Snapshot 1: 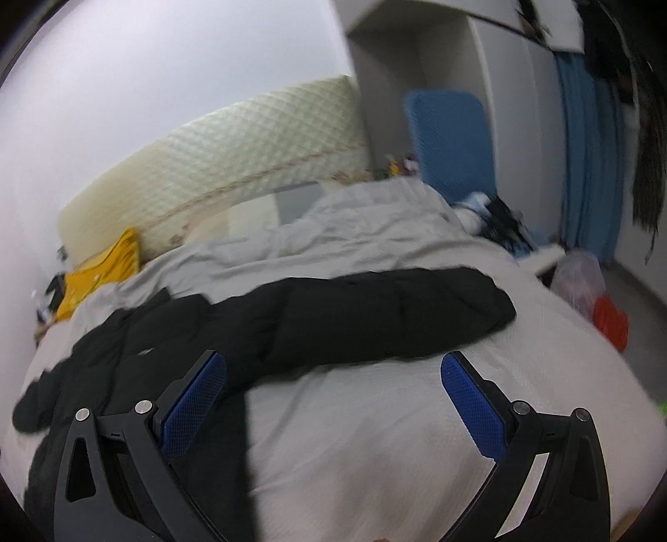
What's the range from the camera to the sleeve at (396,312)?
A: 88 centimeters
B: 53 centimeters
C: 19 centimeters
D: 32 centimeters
D: 32 centimeters
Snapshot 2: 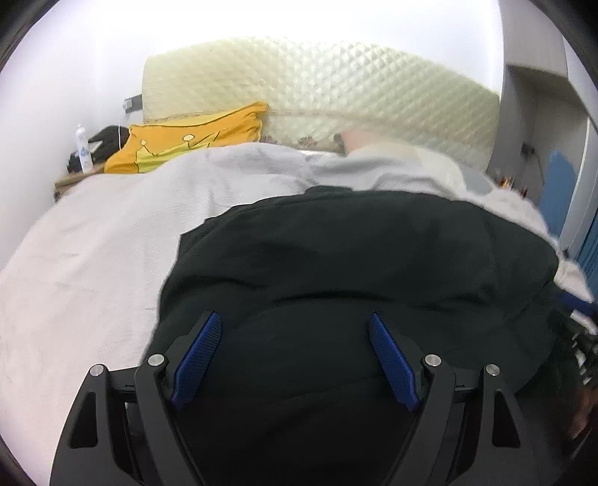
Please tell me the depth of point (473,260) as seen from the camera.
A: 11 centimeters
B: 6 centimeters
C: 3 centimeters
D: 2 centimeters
A: 11 centimeters
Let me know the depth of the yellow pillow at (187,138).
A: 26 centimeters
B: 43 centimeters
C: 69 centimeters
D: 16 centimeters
C: 69 centimeters
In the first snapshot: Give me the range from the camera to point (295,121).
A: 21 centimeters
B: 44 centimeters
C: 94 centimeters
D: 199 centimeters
C: 94 centimeters
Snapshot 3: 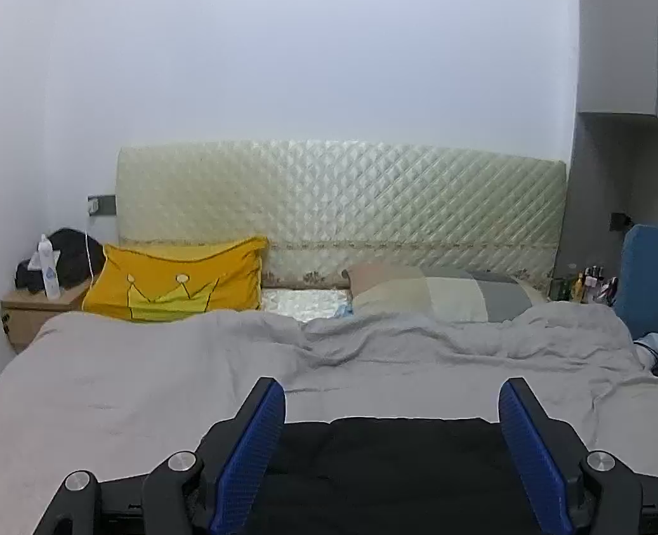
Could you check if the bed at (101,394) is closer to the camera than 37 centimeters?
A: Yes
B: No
B: No
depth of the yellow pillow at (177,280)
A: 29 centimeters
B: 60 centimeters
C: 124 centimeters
C: 124 centimeters
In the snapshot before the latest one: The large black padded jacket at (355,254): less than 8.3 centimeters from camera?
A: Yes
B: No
B: No
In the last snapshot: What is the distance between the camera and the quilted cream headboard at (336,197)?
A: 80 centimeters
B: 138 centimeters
B: 138 centimeters
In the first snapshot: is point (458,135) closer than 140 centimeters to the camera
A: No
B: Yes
B: Yes
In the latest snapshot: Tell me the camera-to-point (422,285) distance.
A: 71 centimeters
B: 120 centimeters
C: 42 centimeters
B: 120 centimeters
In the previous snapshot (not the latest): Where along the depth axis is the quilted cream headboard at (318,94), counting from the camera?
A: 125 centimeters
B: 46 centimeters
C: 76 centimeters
C: 76 centimeters
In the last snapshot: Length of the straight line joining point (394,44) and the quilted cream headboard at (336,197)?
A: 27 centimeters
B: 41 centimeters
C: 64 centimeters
C: 64 centimeters
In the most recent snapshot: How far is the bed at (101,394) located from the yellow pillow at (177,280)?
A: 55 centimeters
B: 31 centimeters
A: 55 centimeters
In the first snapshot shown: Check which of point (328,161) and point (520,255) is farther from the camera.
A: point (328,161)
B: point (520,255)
A: point (328,161)
